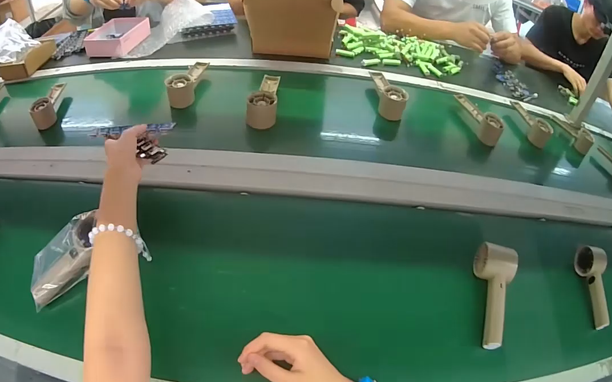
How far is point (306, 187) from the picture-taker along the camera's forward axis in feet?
1.910

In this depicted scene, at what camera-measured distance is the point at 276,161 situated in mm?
591

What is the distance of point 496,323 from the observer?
423 mm

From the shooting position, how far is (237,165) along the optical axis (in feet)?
1.919

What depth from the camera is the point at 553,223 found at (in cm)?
61.0

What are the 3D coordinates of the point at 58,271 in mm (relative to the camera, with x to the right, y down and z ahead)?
(-339, 109, 387)

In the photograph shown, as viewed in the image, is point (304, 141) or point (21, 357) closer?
point (21, 357)

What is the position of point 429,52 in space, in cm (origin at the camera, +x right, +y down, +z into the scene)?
(38.5, -41.9, 96.4)

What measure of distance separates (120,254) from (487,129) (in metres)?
0.770

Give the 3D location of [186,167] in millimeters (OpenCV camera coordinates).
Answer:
(-203, -41, 576)

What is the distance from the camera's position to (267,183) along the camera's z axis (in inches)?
22.69

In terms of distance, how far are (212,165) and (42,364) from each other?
1.382 ft

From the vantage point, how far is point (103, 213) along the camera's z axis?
366 mm

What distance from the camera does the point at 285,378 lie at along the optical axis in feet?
1.100

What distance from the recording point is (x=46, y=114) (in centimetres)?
62.7

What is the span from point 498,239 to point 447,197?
0.123 meters

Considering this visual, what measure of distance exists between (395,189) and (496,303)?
0.261 m

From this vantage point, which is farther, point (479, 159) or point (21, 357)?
point (479, 159)

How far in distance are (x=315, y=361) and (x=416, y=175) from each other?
1.277 ft

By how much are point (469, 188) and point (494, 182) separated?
0.257 ft
